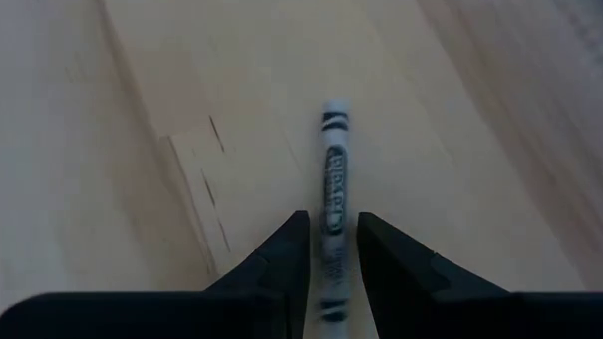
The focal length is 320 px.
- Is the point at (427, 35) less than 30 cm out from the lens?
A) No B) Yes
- B) Yes
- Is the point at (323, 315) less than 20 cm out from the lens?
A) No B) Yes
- B) Yes
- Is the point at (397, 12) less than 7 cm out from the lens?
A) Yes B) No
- B) No
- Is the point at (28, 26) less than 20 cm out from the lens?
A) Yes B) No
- A) Yes
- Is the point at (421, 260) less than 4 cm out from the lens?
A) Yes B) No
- B) No
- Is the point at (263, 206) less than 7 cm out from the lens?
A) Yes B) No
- B) No
